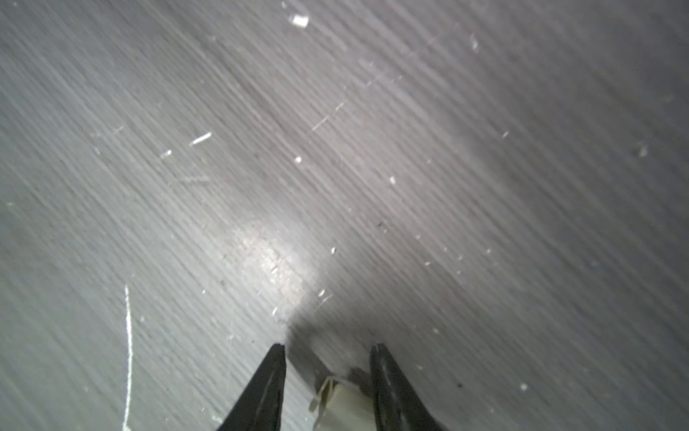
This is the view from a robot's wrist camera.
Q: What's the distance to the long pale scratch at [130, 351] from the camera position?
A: 0.117 meters
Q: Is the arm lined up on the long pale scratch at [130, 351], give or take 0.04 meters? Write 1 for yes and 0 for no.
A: 0
